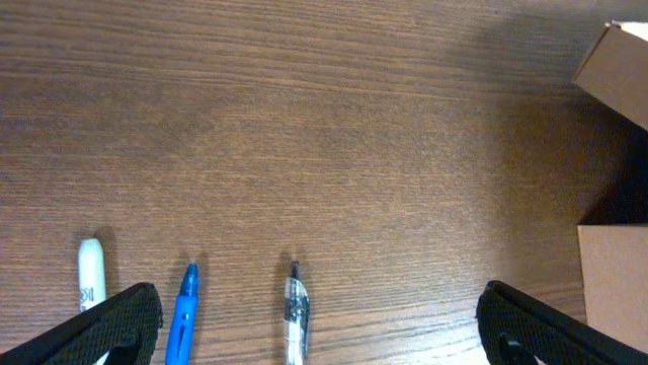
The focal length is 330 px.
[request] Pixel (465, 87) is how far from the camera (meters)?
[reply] around 0.230 m
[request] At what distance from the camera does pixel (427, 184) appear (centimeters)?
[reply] around 21.6 cm
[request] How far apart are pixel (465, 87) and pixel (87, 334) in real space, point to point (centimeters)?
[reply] around 24.0 cm
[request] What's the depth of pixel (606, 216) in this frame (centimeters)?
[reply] around 23.9 cm
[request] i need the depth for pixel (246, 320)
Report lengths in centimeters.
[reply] around 18.7 cm
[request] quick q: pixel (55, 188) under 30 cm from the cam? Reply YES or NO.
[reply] YES
